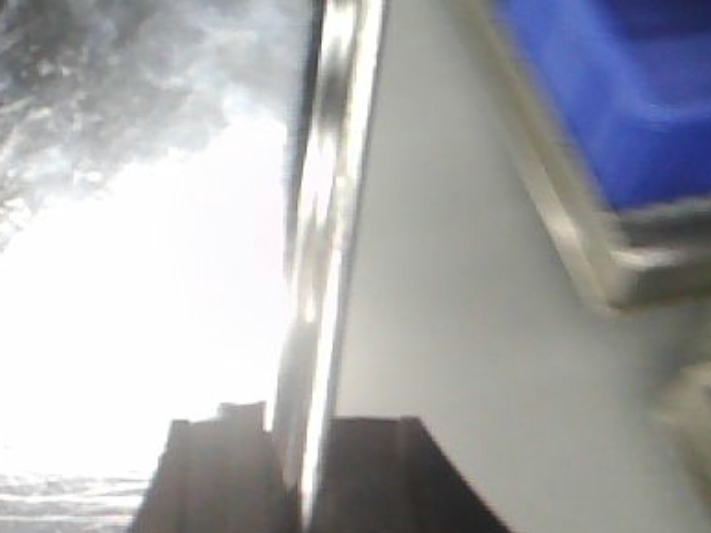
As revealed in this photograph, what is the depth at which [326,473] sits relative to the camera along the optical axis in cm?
9.9

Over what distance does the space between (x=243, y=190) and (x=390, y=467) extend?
3.08 inches

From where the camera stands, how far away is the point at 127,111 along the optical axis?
0.17 meters

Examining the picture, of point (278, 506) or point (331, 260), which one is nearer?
point (278, 506)

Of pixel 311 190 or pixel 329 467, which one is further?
pixel 311 190

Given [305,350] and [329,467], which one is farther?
[305,350]

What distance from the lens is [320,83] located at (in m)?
0.17

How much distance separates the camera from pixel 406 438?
102 millimetres

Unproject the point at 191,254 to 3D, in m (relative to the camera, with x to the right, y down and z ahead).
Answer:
(-0.028, -0.002, 0.155)

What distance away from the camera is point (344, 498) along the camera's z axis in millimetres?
95

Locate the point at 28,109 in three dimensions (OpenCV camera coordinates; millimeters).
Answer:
(-62, -30, 167)

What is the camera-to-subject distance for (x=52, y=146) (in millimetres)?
163

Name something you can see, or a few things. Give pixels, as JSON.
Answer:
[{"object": "metal rack", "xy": [577, 238]}, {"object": "grey floor", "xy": [467, 377]}]

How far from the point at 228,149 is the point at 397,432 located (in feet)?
0.26

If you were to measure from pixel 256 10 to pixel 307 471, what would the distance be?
0.340ft

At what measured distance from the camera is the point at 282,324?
16.3cm

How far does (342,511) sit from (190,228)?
0.08m

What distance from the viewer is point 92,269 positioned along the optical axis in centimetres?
15.5
